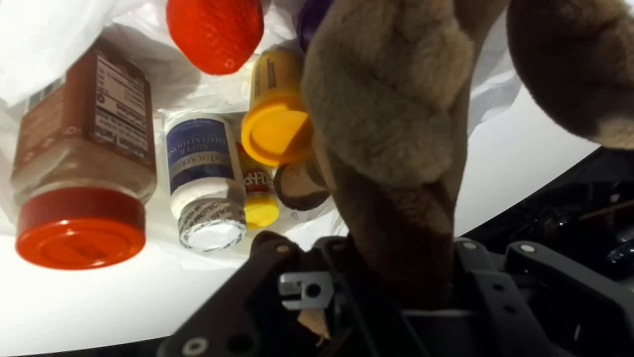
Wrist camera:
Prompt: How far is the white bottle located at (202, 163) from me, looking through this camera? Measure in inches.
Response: 8.6 in

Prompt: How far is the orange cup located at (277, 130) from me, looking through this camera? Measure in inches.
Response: 7.8 in

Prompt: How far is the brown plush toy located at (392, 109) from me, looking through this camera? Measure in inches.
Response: 4.0 in

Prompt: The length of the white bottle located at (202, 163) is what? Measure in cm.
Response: 9.0 cm

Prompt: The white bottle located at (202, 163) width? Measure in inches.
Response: 1.7 in

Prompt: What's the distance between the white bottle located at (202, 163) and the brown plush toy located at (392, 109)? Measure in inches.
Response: 5.8 in

